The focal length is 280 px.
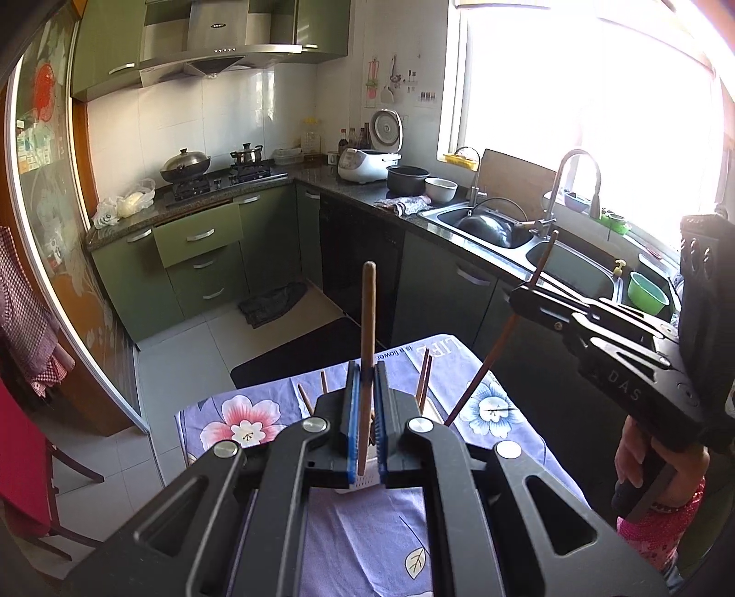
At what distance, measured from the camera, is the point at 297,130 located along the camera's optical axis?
1.87 m

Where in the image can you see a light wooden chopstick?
(369,317)

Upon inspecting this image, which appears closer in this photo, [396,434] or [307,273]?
[396,434]

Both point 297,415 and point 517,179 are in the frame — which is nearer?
point 297,415

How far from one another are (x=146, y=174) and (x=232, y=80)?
33.56 inches

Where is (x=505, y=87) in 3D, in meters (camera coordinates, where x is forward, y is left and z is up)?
(0.986, -0.708, 1.077)

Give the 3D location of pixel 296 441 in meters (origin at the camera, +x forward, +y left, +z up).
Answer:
(0.071, 0.019, -0.040)

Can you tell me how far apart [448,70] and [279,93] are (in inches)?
48.40

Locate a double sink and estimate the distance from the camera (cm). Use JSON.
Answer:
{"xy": [570, 269], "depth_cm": 90.7}

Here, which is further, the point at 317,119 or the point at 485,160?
the point at 317,119

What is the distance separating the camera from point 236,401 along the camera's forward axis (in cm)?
47.3

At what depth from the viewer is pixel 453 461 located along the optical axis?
0.06 m

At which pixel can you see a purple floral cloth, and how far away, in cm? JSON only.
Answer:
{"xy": [239, 423], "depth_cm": 43.8}

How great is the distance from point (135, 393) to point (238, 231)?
41.40 inches

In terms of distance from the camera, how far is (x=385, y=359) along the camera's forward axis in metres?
0.58

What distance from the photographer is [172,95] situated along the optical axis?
3.664 ft

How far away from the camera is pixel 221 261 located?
1487 mm

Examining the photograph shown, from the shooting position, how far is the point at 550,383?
731 mm

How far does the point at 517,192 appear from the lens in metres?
1.07

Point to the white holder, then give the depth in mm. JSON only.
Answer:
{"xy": [363, 485], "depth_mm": 343}

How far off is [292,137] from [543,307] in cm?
224.8
